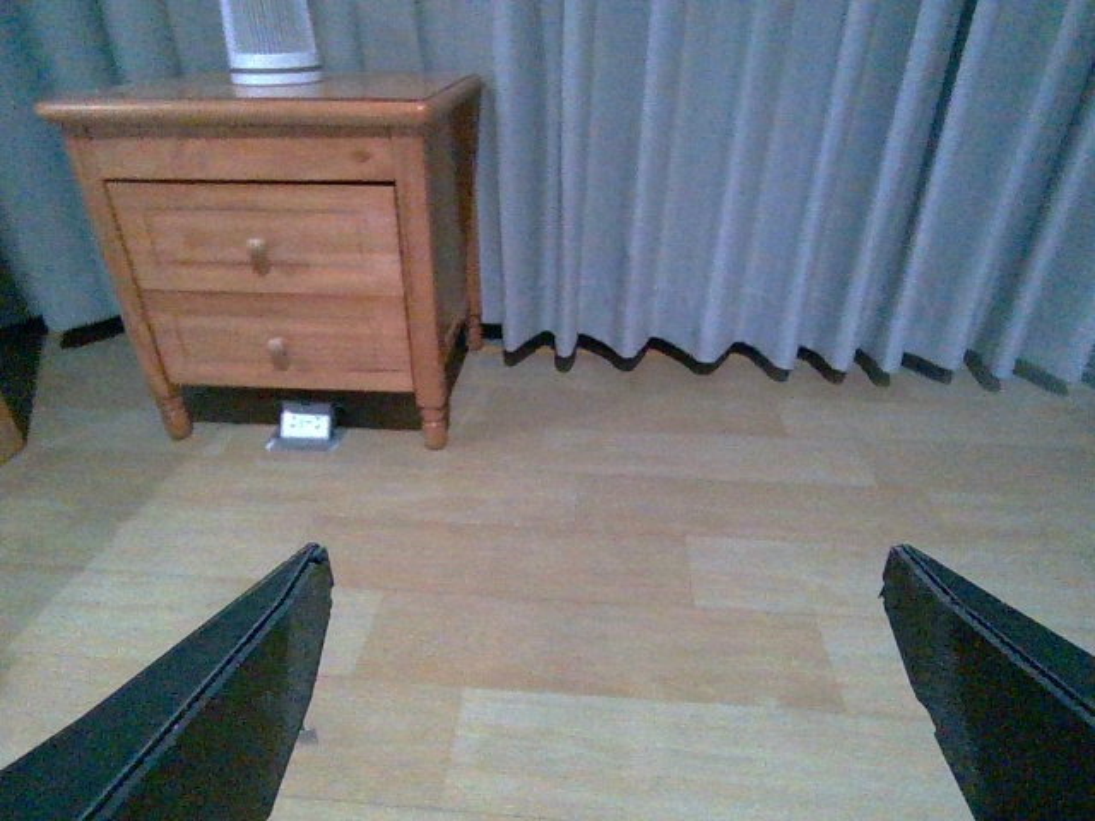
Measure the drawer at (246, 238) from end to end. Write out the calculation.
Physical span: about 36.3 cm
Edges: (123, 237), (397, 240)
Span in the image = sqrt((397 - 123)^2 + (240 - 237)^2) = 274 px
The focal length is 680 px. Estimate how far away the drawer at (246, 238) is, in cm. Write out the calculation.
Distance from the camera = focal length * physical span / span in the image = 680 * 36.3 / 274 = 90.1 cm
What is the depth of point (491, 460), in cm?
104.9
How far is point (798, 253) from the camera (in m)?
1.107
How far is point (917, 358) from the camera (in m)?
1.290
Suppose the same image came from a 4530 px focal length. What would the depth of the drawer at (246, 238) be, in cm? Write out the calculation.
Distance from the camera = focal length * physical span / span in the image = 4530 * 36.3 / 274 = 600.1 cm
